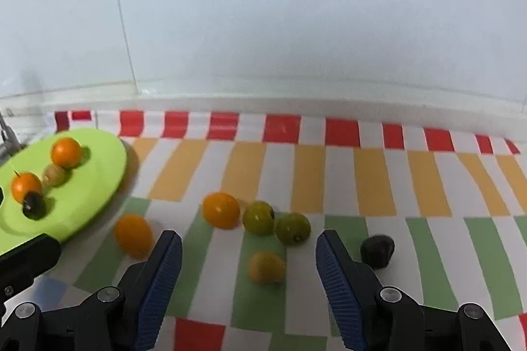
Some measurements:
I'm about to grab the speckled fruit at x=294, y=230. How wide is it in inches? Return JSON.
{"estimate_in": 1.1}

From the camera, how far is the yellow fruit at x=132, y=232 in inches? Return JSON.
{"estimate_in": 8.9}

